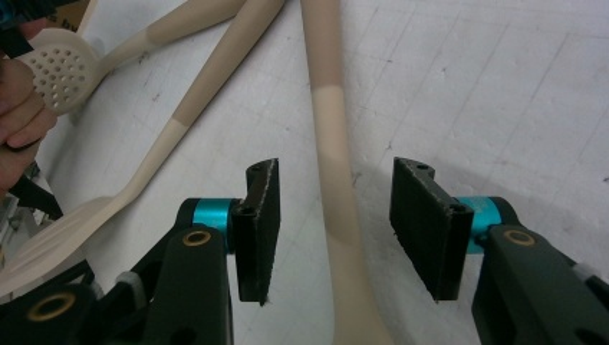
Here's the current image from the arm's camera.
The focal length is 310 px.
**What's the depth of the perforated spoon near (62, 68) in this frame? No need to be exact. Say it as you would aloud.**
thirty centimetres

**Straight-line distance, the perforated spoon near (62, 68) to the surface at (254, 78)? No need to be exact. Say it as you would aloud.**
twenty-four centimetres

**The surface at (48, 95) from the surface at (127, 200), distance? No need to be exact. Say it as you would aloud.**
eighteen centimetres

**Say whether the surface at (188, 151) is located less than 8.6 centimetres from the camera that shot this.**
nope

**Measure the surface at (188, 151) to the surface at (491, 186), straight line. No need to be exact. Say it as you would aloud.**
seventeen centimetres

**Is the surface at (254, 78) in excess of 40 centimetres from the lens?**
nope

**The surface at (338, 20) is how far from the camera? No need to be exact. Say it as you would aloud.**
fifteen centimetres

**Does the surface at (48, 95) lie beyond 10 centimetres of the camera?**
yep

